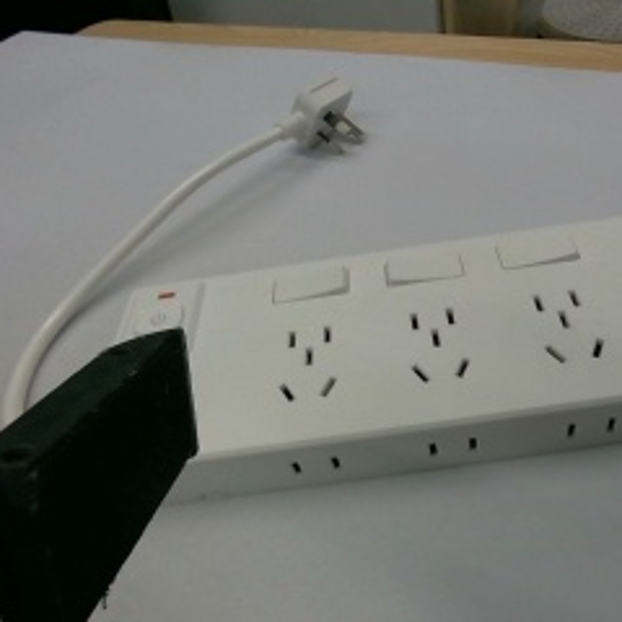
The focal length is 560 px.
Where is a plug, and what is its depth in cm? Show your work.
Pixel: (320, 123)
Edges: (312, 88), (326, 144)
Span in pixels = √((326 − 312)² + (144 − 88)²) = 58 px
True span ≈ 3.2 cm
Distance from the camera = focal length × true span ÷ span in pixels = 560 × 3.2 ÷ 58 = 30.9 cm
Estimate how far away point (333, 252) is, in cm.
26.8
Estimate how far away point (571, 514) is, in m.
0.170
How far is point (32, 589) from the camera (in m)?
0.060
